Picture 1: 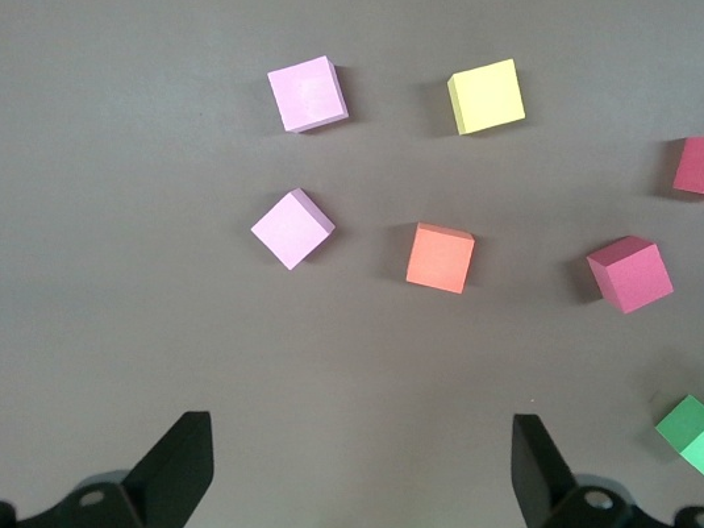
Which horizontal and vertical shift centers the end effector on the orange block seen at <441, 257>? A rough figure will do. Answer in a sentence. The sideways and vertical offset from the gripper's axis to the orange block seen at <441, 257> is 6 cm right and 2 cm up.
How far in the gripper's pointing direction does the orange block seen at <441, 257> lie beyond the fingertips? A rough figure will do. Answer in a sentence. The remaining forward travel before the fingers are even with the orange block seen at <441, 257> is 39 cm.
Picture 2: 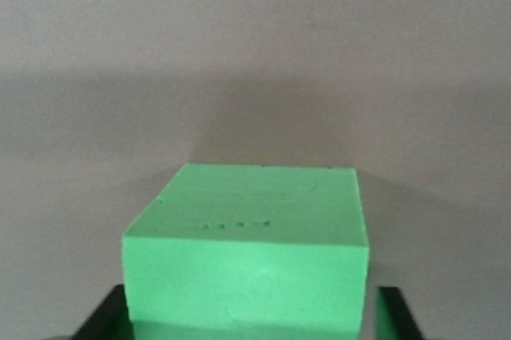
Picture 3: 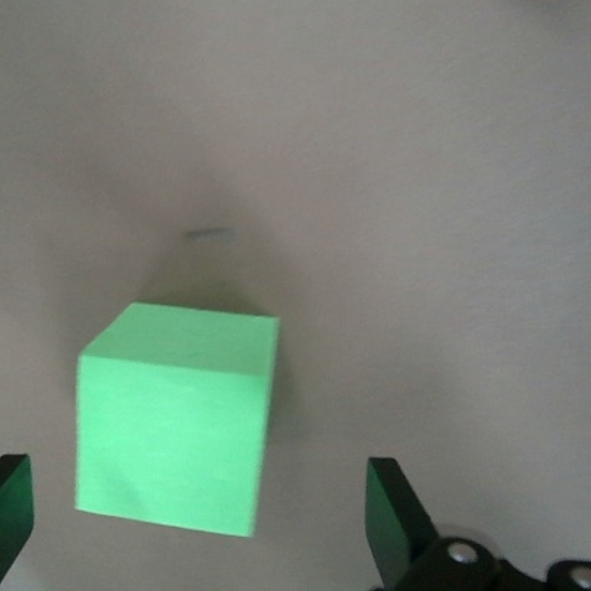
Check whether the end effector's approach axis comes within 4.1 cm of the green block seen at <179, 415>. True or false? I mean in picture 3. True
